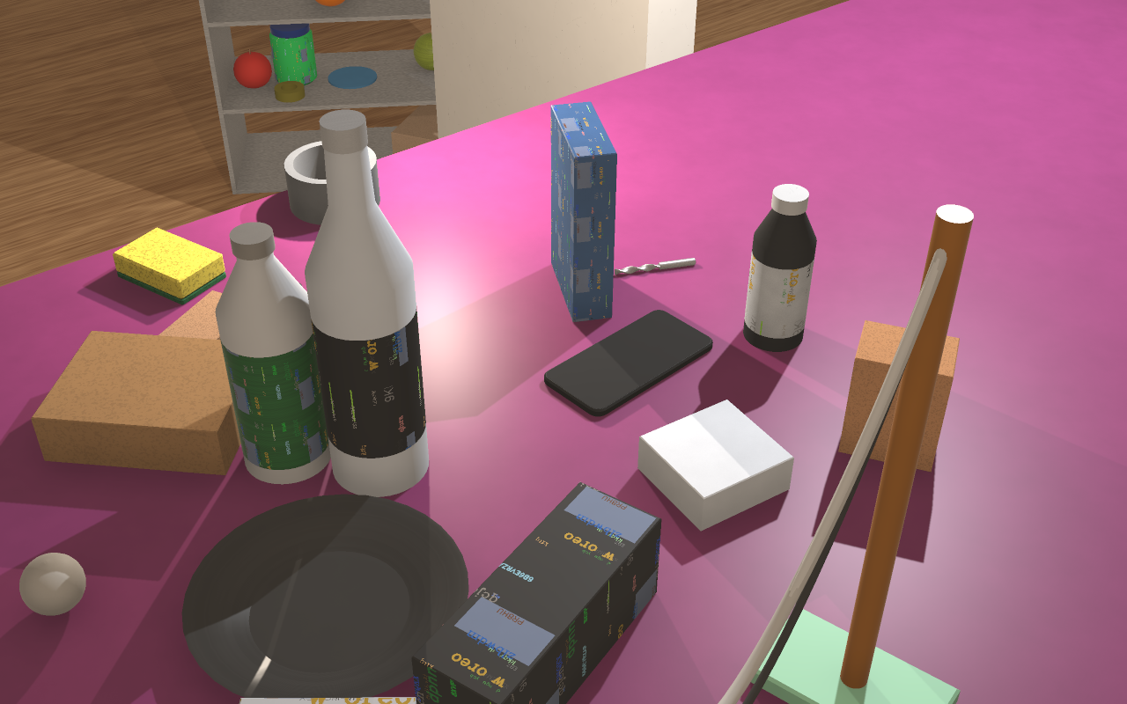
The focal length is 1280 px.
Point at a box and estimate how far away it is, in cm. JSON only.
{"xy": [142, 406], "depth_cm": 99.9}
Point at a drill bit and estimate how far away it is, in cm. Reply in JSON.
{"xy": [659, 266], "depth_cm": 123.3}
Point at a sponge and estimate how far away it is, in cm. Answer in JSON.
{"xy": [169, 266], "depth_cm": 119.0}
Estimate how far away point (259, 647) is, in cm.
86.1
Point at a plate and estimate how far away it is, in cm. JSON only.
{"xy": [322, 598], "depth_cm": 89.6}
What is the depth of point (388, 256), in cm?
87.6
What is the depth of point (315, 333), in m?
0.912
